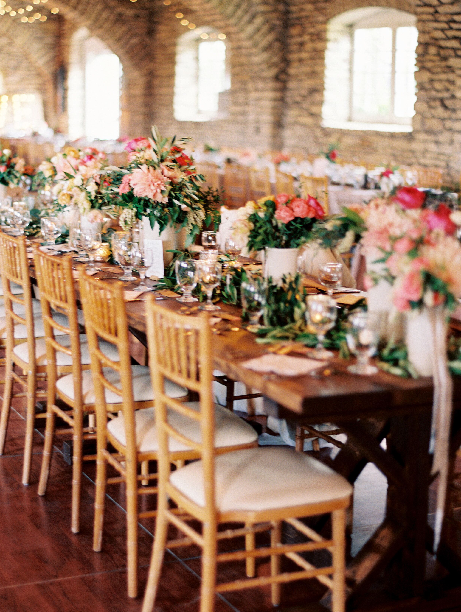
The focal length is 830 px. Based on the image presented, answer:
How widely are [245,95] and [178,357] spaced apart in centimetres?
959

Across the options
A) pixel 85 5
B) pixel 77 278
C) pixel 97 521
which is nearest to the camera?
pixel 97 521

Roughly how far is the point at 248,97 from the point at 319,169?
12.9 feet

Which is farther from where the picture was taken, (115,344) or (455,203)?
(115,344)

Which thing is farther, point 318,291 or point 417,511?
point 318,291

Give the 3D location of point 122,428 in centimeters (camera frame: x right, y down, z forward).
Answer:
(-36, 41, 277)

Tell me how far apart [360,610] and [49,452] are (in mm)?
1444

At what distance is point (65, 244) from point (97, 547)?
1.82 m

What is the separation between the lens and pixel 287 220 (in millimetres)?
3023

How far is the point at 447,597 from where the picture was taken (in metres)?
2.63

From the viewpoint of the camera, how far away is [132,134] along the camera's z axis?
1490cm

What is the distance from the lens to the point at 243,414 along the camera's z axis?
4.25 metres

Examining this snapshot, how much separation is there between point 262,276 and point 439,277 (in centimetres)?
118

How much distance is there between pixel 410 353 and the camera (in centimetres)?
237

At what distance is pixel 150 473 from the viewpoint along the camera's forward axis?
3.64 meters

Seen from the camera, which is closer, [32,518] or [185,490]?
[185,490]

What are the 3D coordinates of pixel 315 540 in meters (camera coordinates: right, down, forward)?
(0.25, 0.69, 2.45)

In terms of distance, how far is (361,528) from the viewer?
3230 millimetres

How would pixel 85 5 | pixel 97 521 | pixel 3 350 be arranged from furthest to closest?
pixel 85 5
pixel 3 350
pixel 97 521

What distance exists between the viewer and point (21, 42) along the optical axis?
17736 mm

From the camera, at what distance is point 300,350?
2576mm

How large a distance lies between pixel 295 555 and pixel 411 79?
838 cm

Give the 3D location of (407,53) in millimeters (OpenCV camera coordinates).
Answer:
(2126, -3037, 9960)
